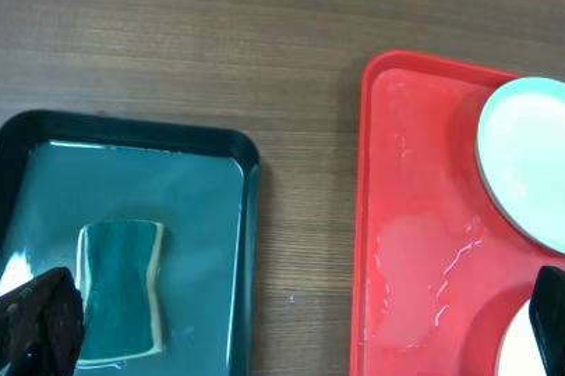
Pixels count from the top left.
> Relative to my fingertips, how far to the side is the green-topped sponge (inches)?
left 5.0 inches
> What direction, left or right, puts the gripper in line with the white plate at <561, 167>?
right
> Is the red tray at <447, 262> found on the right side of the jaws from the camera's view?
yes
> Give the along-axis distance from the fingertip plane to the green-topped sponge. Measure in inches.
about 6.7 inches
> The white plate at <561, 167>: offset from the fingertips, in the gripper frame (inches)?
right 10.0 inches, down 6.2 inches, forward 12.5 inches
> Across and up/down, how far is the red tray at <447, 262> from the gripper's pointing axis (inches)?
right 4.7 inches, down 7.8 inches
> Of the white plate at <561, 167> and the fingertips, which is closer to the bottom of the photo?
the fingertips
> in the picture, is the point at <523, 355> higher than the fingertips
no
